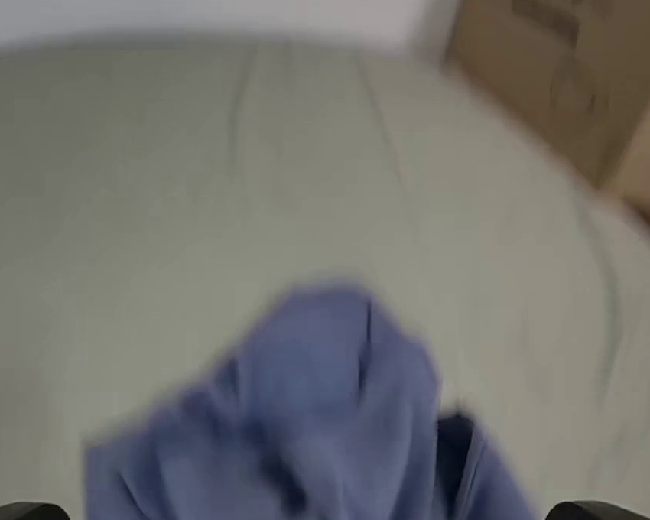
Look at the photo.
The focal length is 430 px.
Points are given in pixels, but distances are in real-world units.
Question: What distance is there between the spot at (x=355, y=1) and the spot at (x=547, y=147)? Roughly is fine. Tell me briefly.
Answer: That's roughly 21 in.

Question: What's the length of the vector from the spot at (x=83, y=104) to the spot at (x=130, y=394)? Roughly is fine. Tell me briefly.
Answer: Best guess: 17 in.

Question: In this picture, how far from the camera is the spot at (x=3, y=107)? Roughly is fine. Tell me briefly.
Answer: 19 in.

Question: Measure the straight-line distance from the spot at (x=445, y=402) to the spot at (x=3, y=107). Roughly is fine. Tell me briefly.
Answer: 26 in or so.

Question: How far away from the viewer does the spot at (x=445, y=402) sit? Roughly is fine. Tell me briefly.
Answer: It's roughly 12 in from the lens.

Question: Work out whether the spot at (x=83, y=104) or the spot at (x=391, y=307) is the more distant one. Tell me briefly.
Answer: The spot at (x=83, y=104) is further away.

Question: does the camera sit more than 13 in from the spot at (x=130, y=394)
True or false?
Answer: False.

